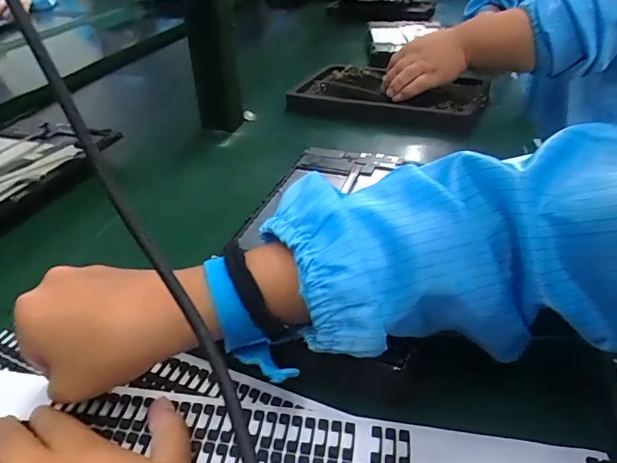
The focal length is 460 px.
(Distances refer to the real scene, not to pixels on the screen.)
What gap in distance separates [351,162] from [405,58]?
251mm

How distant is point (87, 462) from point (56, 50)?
2063 mm

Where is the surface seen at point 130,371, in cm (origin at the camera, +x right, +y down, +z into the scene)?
(-8.2, 6.4, 21.3)

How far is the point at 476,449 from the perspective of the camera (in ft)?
0.764

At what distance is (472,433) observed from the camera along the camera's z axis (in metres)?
0.241

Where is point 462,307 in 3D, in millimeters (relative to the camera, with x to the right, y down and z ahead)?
(72, 36, 219)

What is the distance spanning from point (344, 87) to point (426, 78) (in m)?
0.122

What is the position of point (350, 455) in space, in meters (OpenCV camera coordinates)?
(0.021, 0.111, 0.230)

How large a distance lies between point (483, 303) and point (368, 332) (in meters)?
0.056

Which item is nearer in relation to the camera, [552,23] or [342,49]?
[552,23]

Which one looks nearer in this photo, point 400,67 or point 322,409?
point 322,409

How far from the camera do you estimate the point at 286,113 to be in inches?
23.63

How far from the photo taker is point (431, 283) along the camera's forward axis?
0.694ft

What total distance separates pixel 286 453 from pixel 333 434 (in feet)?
0.083

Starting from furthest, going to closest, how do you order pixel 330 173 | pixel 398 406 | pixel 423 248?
1. pixel 330 173
2. pixel 398 406
3. pixel 423 248

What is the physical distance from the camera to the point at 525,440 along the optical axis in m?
0.238

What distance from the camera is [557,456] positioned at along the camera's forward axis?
0.231 metres

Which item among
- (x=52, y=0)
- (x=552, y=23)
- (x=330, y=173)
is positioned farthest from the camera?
(x=52, y=0)

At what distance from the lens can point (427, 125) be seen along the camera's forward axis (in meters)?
0.555

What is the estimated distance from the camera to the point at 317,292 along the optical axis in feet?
0.694

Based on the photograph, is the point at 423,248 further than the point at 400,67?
No

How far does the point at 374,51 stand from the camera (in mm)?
787

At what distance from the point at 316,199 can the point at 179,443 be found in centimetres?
13.5
